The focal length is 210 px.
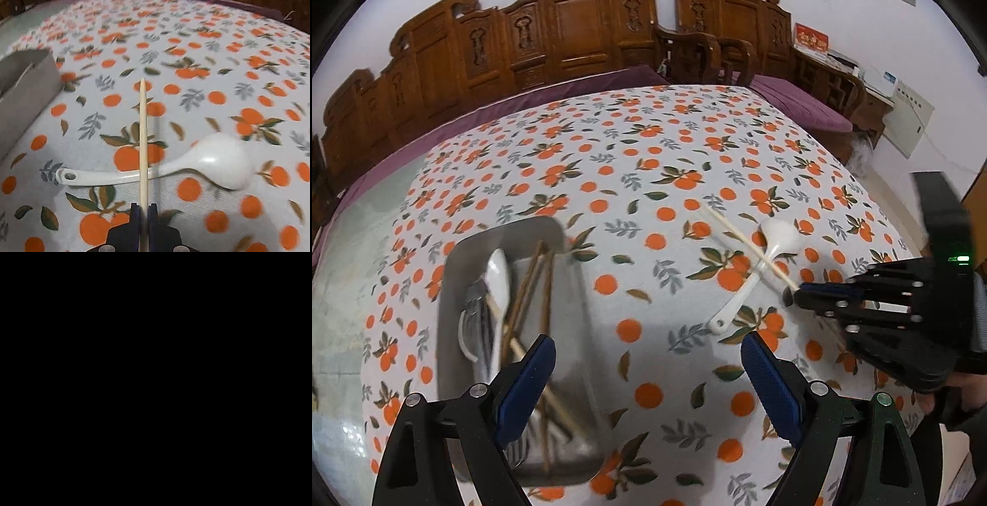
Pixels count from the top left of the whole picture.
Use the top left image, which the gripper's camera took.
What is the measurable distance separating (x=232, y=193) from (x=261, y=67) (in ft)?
0.695

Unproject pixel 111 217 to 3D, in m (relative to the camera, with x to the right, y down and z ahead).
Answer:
(-0.034, 0.071, 0.145)

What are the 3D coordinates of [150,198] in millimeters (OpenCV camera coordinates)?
(-3, 57, 155)

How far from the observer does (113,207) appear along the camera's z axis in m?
0.151

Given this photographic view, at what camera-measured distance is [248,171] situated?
0.163 meters

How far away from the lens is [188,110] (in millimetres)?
216

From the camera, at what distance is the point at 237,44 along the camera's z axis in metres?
0.319

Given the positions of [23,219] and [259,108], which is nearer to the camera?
[23,219]

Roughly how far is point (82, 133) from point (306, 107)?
0.279 m

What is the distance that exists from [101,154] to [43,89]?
0.404ft

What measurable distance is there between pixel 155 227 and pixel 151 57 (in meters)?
0.249

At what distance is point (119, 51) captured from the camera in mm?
311

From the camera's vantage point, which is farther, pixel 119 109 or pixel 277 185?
pixel 119 109

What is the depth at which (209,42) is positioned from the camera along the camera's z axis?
32.0 centimetres

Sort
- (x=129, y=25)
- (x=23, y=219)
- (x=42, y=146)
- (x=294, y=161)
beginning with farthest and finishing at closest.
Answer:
(x=129, y=25), (x=42, y=146), (x=294, y=161), (x=23, y=219)

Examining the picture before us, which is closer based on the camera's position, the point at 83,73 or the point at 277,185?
the point at 277,185

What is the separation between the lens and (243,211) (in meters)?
0.143

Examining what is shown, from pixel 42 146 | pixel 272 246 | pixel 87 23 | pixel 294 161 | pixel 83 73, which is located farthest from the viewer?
pixel 87 23

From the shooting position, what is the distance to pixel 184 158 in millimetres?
166

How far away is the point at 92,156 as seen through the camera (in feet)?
0.602

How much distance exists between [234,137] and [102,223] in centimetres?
14.3

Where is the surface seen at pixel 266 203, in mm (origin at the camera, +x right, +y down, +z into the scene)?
(96, 61, 145)

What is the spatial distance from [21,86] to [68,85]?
0.078 m
